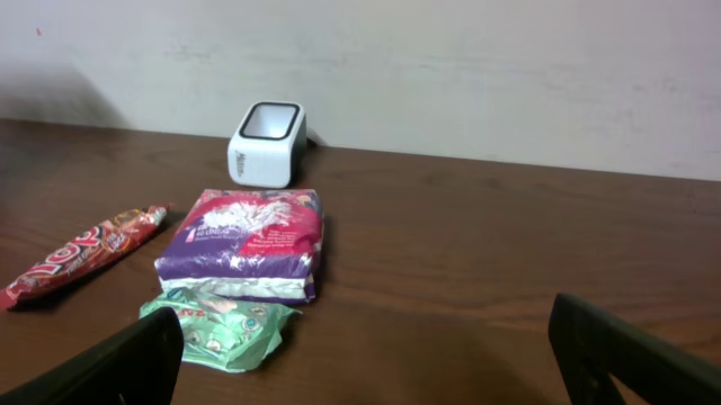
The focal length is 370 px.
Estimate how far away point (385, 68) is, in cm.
56.0
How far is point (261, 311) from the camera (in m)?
0.27
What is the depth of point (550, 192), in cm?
51.1
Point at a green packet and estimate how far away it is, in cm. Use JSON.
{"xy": [231, 327], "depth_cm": 25.4}
